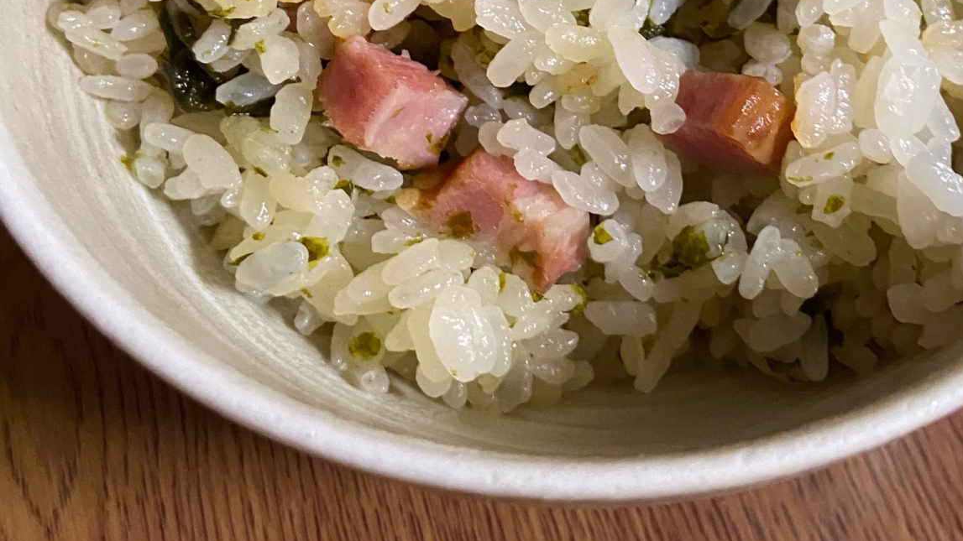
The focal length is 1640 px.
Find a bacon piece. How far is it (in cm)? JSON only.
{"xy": [505, 216], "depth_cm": 14.7}
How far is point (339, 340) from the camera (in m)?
0.147
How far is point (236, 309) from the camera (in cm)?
14.5
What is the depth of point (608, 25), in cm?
15.1
